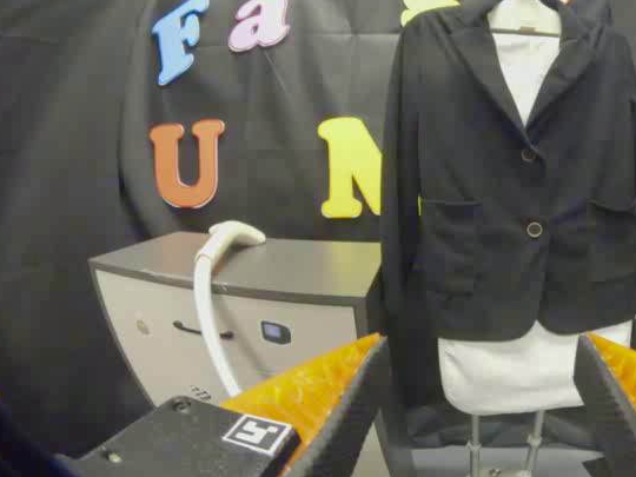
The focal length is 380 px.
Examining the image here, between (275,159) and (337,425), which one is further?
(275,159)

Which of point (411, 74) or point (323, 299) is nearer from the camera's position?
point (411, 74)

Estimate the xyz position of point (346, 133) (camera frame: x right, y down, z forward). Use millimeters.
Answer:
(66, -314, 980)

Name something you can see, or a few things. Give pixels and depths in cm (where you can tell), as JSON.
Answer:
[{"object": "grey cabinet", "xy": [247, 317]}, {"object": "dark blazer", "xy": [518, 187], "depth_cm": 40.6}, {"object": "white mannequin torso", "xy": [516, 370]}]

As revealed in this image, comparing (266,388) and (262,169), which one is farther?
(262,169)

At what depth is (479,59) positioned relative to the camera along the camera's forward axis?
0.390 m

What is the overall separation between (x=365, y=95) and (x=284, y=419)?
974 millimetres

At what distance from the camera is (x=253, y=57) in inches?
40.57

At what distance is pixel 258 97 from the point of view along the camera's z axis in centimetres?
104.5

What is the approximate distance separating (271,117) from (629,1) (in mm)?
1118

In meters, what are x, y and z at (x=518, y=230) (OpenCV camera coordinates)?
(0.240, -0.009, 0.411)

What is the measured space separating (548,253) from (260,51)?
102.4 centimetres

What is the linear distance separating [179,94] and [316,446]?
1.293m

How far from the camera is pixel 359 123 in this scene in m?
0.964

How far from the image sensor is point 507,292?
1.402ft

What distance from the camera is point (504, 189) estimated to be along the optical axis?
41.3cm

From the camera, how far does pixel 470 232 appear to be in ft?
1.426

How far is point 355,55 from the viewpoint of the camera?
3.038 ft
